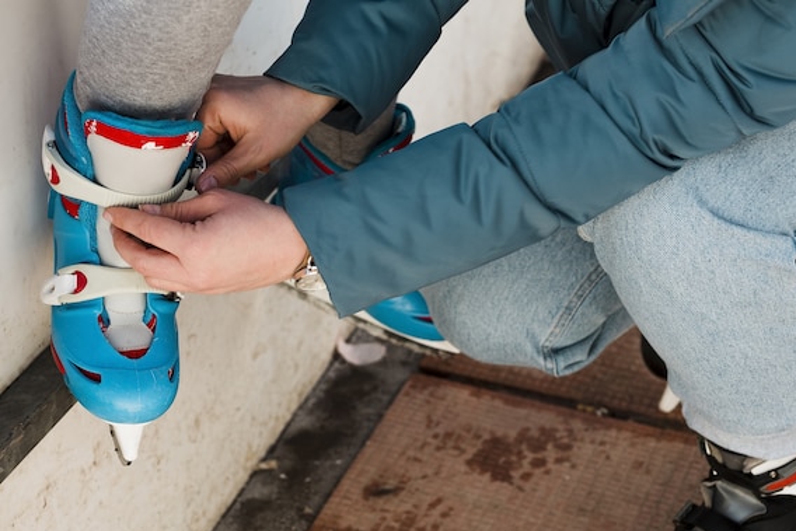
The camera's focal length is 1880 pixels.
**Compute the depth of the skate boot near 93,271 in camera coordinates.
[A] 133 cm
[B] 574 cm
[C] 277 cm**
A

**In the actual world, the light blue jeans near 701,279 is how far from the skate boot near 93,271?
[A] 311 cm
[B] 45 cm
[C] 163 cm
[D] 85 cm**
B

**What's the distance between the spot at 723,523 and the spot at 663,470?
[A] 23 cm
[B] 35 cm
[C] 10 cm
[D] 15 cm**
A

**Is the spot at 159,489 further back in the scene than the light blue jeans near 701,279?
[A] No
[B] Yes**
B

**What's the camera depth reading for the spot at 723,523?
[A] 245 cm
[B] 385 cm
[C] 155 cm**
C

